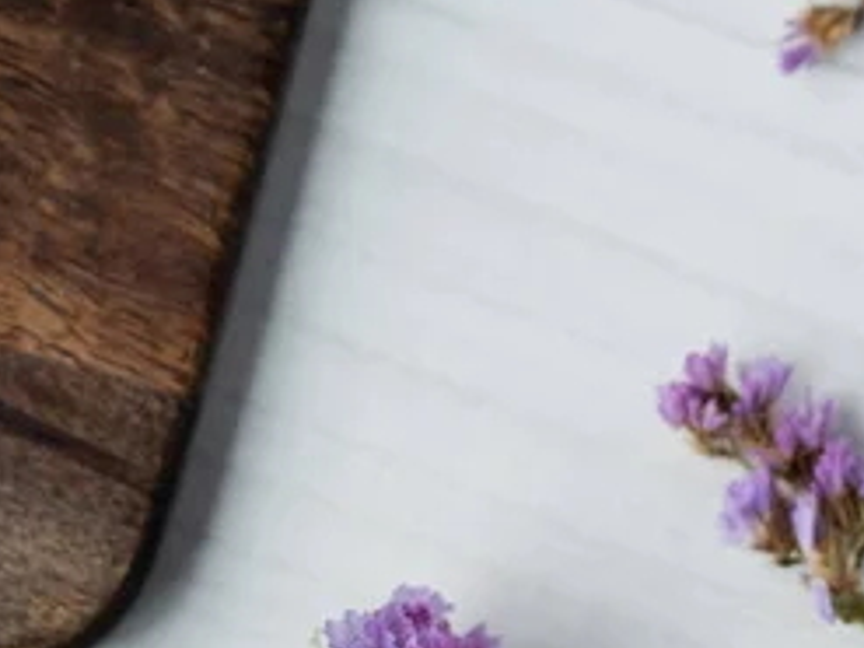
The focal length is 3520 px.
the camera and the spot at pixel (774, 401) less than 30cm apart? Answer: no
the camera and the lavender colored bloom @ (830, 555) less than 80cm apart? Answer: yes
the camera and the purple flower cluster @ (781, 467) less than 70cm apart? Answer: yes
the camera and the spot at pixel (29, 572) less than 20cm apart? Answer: no
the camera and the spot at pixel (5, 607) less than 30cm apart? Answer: no
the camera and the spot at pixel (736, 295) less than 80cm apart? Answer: yes
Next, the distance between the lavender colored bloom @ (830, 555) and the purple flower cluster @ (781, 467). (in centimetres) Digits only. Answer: 1.4
